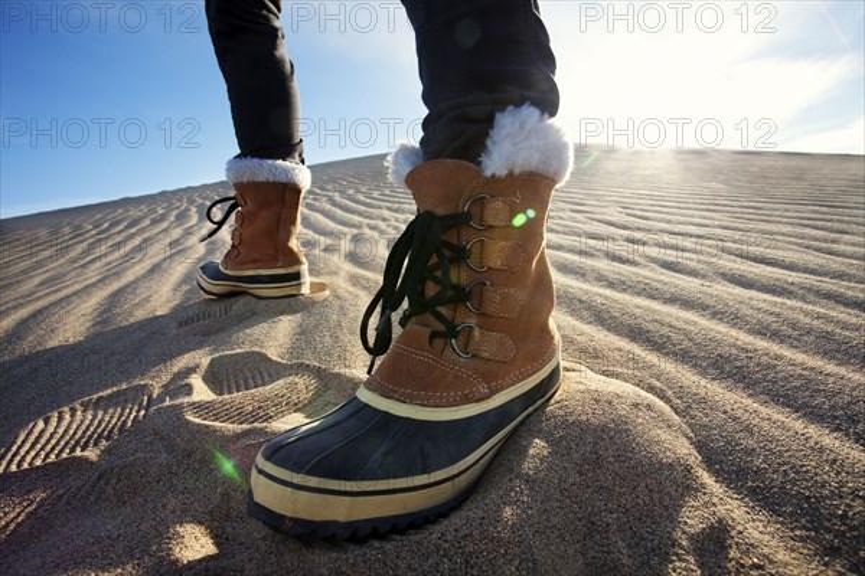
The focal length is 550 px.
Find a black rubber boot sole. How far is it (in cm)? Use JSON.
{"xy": [381, 465], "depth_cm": 37.4}
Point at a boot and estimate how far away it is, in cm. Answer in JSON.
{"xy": [436, 349], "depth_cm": 43.8}
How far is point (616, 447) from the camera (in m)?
0.405
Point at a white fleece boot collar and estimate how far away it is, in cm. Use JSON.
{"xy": [506, 147], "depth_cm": 42.8}
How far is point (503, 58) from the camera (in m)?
0.438
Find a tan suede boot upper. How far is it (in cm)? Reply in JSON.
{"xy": [492, 287], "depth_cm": 44.9}
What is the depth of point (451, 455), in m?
0.392
